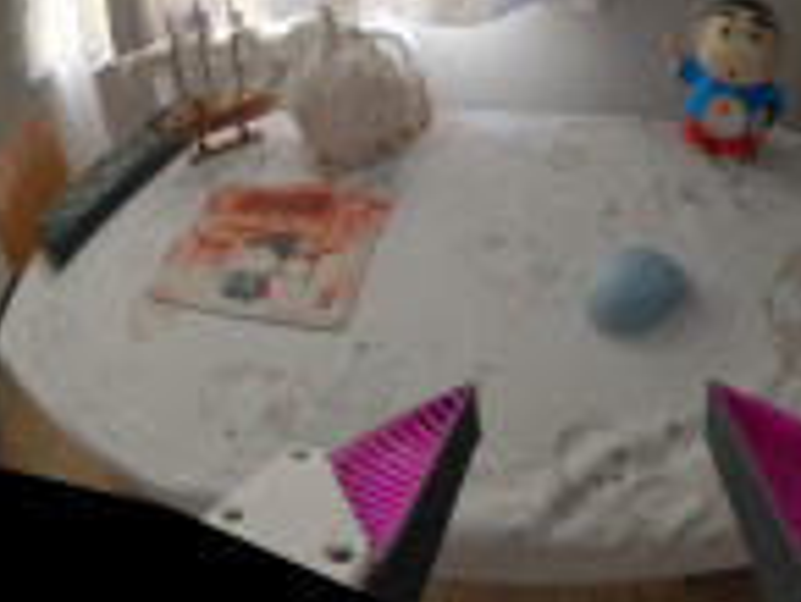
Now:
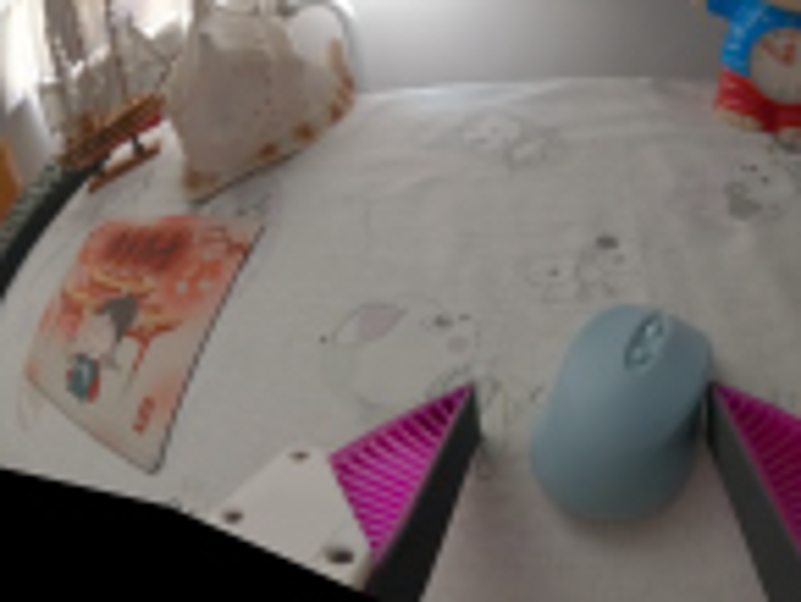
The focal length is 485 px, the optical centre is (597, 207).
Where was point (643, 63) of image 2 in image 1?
[629, 103]
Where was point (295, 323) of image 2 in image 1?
[438, 243]
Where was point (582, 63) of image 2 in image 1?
[584, 100]
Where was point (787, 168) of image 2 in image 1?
[718, 178]
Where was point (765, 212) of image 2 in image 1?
[701, 200]
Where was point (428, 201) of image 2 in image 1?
[507, 184]
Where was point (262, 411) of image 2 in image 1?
[426, 286]
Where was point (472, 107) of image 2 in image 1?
[521, 130]
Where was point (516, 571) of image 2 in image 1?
[579, 346]
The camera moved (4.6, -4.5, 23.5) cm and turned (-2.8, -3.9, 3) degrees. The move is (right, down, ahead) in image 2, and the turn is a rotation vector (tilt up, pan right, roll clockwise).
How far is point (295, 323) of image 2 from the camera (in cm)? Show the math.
In image 1: (438, 243)
Lens distortion: too large to triangulate
Depth ≈ 22.4 cm
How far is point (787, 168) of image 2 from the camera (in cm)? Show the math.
In image 1: (718, 178)
Lens distortion: too large to triangulate
Depth ≈ 34.6 cm
